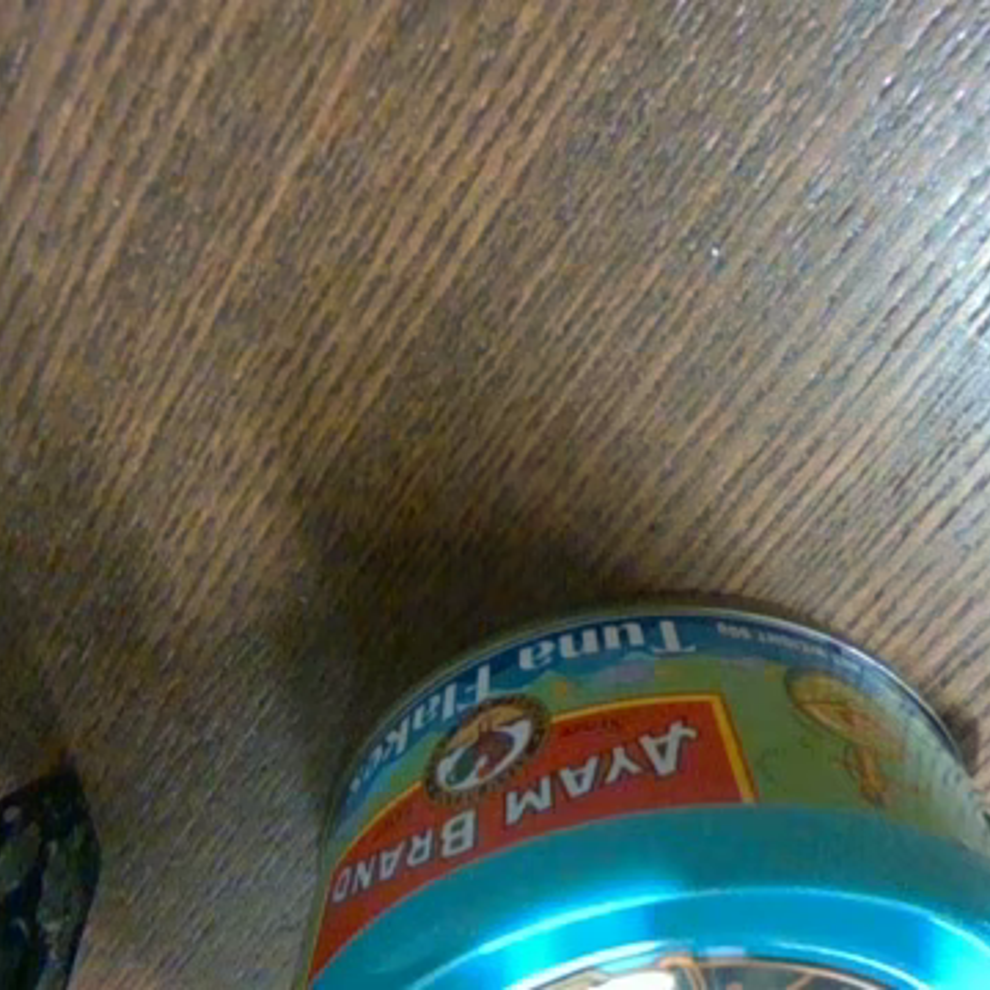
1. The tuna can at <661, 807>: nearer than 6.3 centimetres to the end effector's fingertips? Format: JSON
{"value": true}
